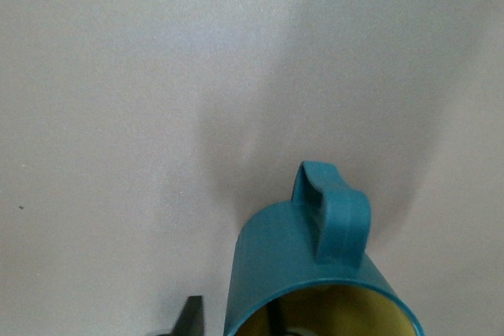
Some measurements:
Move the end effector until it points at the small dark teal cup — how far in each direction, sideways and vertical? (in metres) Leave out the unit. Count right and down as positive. +0.03, -0.04
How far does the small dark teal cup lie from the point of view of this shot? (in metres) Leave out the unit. 0.13
